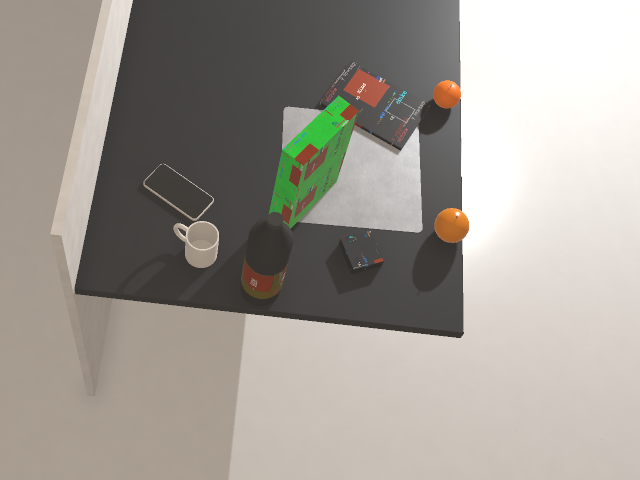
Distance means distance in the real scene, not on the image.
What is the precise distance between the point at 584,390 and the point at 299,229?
117.5cm

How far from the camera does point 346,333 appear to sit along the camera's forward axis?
2741 millimetres

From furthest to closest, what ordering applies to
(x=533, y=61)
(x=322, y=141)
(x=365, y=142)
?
(x=533, y=61) > (x=365, y=142) > (x=322, y=141)

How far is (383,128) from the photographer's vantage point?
2.236 m

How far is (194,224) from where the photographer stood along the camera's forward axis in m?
1.961

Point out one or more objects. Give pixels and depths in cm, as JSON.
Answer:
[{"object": "box", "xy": [313, 161], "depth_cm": 187.0}, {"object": "book", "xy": [378, 104], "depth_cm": 226.7}]

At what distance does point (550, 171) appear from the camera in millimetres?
3120

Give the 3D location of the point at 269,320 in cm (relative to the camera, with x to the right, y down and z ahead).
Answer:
(-14.8, 23.5, 272.4)

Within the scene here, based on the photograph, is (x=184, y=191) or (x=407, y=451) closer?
(x=184, y=191)

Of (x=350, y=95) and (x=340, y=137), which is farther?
(x=350, y=95)

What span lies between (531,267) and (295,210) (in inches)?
46.57

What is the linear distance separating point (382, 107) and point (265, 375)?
2.818 ft

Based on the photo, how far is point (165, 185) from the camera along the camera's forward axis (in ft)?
6.821

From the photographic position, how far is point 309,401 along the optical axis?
103.50 inches

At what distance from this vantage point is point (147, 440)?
2512mm

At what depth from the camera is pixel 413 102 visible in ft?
7.498

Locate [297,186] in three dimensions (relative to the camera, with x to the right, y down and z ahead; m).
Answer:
(-0.046, -0.109, 1.899)

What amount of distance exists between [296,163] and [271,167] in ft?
1.049
